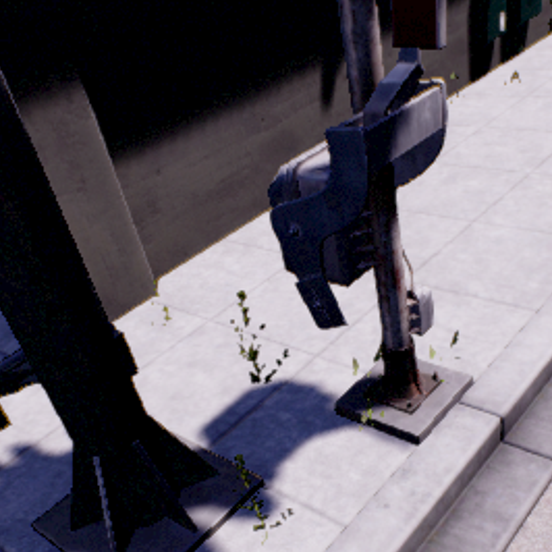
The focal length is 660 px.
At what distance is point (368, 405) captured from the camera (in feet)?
13.7

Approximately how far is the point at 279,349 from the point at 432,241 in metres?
2.06

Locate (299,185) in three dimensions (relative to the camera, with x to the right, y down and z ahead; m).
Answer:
(0.15, -0.46, 3.80)

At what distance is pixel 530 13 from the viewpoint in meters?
11.3

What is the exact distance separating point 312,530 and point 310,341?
197 cm

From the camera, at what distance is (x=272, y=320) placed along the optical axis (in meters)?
5.78

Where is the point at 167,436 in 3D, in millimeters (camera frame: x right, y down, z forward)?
(-640, 978, 3902)

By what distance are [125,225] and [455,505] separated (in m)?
3.92

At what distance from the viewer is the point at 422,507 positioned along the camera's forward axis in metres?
3.58

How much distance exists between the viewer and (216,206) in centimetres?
736

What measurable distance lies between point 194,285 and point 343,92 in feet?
11.1

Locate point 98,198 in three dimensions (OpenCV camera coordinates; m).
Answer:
(-1.50, -0.61, 6.06)

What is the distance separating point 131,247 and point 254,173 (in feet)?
6.29

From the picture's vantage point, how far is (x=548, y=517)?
365 cm

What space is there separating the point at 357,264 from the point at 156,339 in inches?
101

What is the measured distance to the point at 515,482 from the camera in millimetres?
3856

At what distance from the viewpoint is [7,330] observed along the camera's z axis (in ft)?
21.8

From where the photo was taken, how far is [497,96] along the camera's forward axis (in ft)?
32.8
